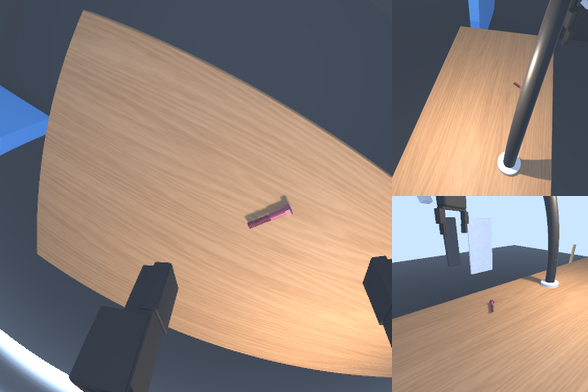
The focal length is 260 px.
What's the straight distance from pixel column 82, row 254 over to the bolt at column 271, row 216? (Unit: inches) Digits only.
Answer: 17.1
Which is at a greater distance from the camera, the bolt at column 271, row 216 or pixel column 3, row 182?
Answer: pixel column 3, row 182
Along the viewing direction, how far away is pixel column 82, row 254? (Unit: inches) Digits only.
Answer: 22.4
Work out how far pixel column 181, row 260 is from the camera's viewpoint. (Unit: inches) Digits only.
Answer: 19.9
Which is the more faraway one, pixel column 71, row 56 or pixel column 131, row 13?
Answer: pixel column 131, row 13
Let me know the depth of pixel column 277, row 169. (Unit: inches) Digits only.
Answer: 15.0
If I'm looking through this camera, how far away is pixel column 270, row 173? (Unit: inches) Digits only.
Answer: 15.2
